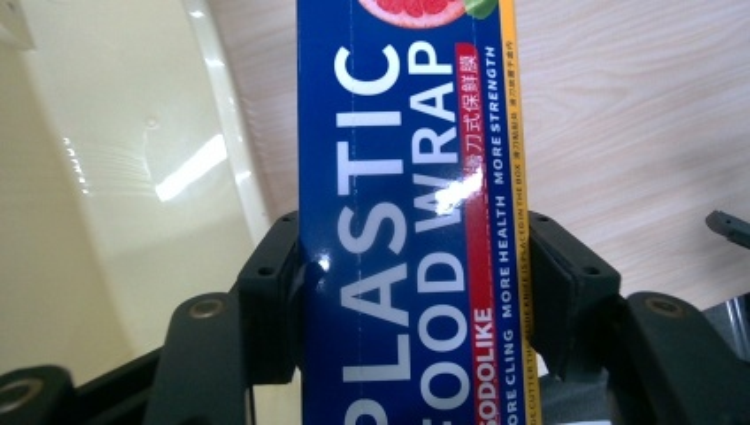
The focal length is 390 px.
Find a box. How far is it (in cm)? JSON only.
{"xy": [420, 358], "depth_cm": 8.3}
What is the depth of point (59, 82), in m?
0.284
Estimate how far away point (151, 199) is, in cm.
30.1
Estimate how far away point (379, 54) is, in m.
0.091
